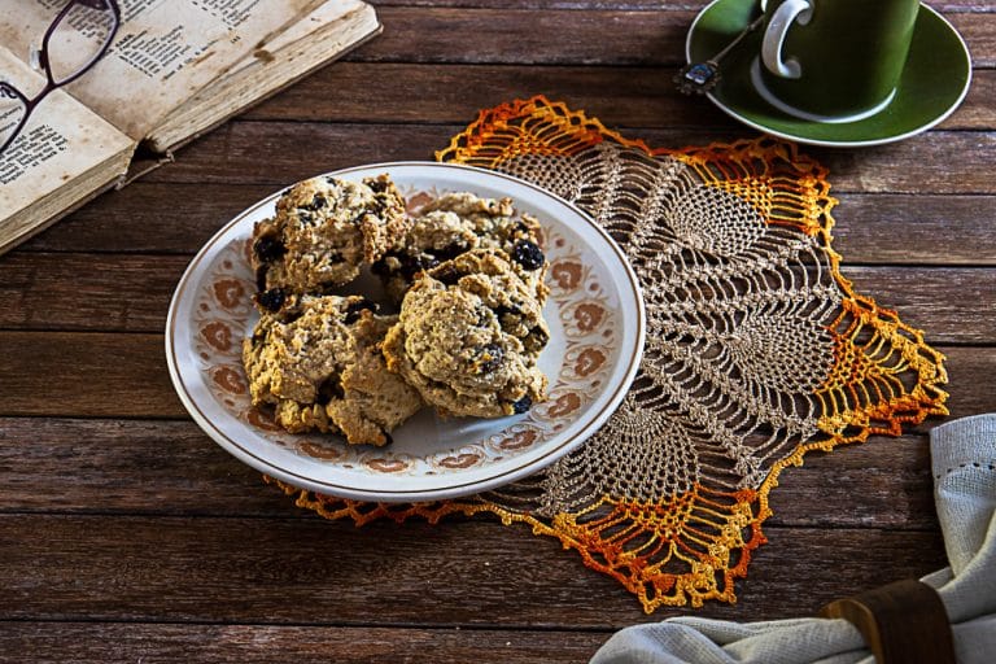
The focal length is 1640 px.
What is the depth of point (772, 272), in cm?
76.4
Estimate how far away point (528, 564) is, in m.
0.660
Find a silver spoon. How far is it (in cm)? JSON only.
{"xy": [711, 66], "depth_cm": 84.2}
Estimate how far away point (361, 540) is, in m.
0.666
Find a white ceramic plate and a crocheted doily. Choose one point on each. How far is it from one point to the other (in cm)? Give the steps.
White ceramic plate: at (427, 438), depth ≈ 68.0 cm
Crocheted doily: at (703, 352), depth ≈ 72.8 cm
Difference in the image plane ≈ 12.6 cm
Depth difference = 72.8 - 68.0 = 4.8 cm
Distance = √(difference in the image plane² + depth difference²) = √(12.6² + 4.8²) = 13.5 cm
